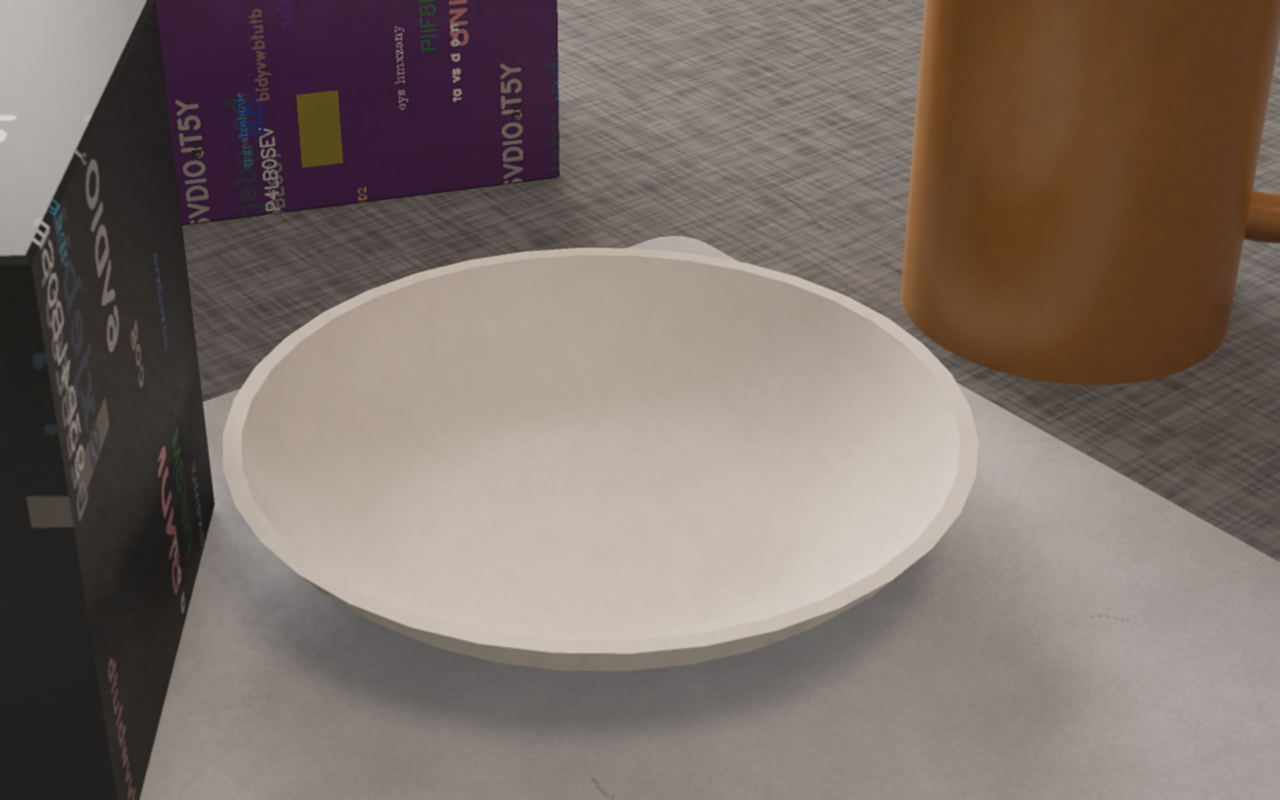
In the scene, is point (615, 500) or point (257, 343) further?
point (257, 343)

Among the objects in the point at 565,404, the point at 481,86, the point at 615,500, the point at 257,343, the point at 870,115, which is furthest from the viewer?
the point at 870,115

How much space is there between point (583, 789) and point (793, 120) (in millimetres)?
244

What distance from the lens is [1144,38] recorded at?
368 mm

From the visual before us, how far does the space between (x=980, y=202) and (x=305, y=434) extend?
13.4cm

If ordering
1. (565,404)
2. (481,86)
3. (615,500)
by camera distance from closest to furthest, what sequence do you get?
1. (615,500)
2. (565,404)
3. (481,86)

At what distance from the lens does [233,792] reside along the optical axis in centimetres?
30.5

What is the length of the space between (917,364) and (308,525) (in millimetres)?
109

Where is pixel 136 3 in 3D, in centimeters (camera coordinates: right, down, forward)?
(-7.5, -5.9, 31.4)

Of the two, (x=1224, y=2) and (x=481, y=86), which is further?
(x=481, y=86)

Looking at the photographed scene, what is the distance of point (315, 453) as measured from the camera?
359 millimetres

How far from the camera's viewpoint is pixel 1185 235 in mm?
392

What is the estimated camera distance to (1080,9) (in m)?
0.367

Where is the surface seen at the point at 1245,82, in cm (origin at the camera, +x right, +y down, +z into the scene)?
(11.0, -5.8, 38.2)

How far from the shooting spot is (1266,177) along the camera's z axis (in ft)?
1.593

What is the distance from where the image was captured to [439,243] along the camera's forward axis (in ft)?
1.489

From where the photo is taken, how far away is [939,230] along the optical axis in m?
0.408

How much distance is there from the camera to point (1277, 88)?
53.0 centimetres

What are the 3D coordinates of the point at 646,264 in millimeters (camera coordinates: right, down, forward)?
(1, -26, 398)

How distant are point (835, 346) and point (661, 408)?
3.4cm

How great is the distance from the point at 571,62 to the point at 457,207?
0.287 ft

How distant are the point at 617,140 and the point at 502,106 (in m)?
0.041
